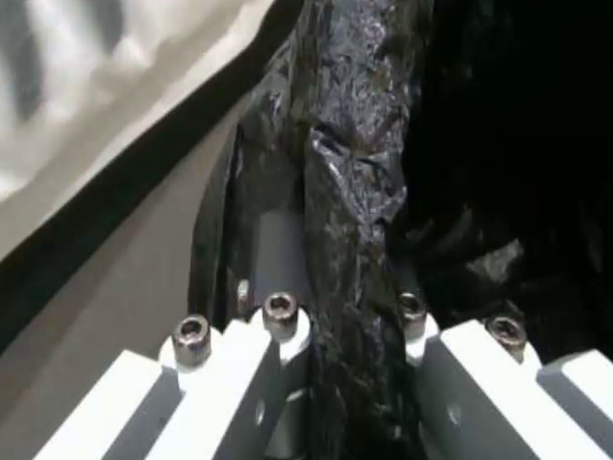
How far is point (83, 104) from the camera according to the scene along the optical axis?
0.252 meters

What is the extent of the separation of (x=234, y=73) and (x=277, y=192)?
1.156 feet

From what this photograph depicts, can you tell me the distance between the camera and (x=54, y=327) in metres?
0.360

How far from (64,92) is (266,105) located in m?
0.169

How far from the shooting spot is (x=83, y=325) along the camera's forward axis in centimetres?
38.7

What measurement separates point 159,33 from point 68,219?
13.0cm

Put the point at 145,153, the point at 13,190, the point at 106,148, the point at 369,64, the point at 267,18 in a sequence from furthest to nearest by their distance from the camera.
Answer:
the point at 267,18 → the point at 145,153 → the point at 106,148 → the point at 13,190 → the point at 369,64

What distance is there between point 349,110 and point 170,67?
240 millimetres

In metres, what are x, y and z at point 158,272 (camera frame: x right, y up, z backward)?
(-0.153, -0.033, -0.449)

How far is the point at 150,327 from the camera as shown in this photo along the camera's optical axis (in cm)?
46.4

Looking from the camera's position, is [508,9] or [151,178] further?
[151,178]

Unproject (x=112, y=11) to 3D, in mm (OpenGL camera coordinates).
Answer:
(-114, 96, -248)

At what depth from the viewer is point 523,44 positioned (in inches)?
7.01

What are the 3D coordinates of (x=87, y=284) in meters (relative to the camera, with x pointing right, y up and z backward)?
(-0.191, -0.035, -0.376)

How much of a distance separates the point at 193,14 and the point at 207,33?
24 mm

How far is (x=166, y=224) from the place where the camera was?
0.440 m

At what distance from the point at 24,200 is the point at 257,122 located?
0.191m

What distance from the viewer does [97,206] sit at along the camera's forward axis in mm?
347

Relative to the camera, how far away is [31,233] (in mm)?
296

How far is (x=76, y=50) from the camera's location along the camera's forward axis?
9.33 inches

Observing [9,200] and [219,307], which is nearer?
[219,307]

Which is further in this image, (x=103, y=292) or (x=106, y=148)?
(x=103, y=292)

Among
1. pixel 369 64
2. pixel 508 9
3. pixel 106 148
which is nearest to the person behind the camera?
pixel 369 64
